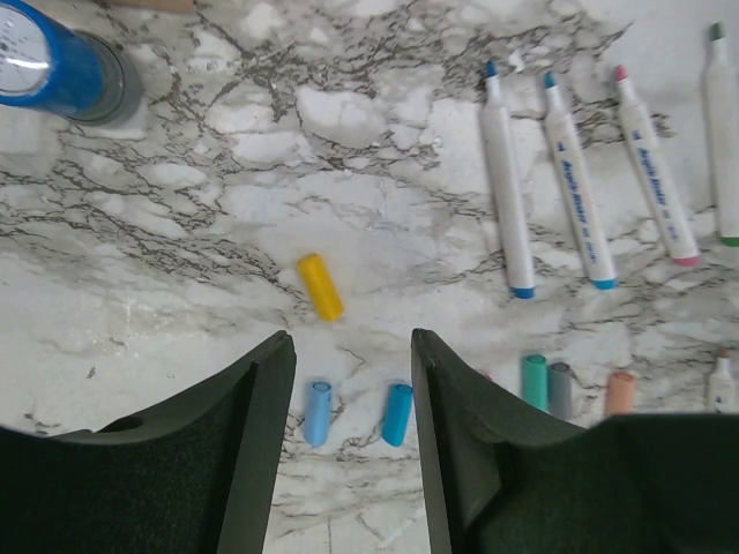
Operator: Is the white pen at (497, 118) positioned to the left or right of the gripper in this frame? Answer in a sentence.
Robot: With the gripper as reference, the white pen at (497, 118) sits to the right.
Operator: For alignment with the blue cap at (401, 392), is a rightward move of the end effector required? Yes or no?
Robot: yes
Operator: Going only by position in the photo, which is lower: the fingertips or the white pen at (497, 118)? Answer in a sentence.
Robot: In the photo, the fingertips appear lower than the white pen at (497, 118).
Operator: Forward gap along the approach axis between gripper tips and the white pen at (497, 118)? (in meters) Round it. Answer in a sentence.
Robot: Only counting the approach direction, the white pen at (497, 118) is forward of the fingertip plane by 0.10 metres.
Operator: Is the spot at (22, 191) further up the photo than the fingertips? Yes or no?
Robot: Yes.
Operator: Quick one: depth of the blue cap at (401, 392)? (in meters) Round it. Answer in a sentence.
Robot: Judging by eye, the blue cap at (401, 392) is 0.23 metres from the camera.
